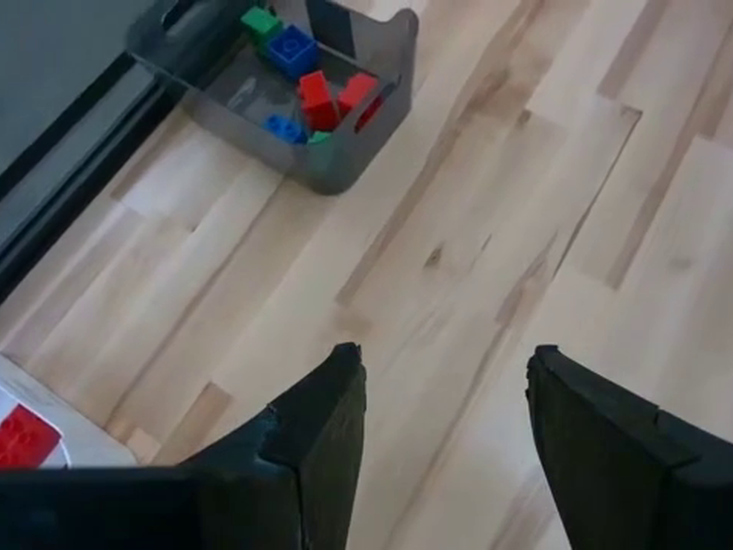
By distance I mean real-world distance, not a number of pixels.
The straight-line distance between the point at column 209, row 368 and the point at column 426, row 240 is 186 mm.
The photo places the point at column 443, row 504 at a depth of 313 mm.
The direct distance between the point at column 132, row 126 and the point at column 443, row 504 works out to 390 mm.
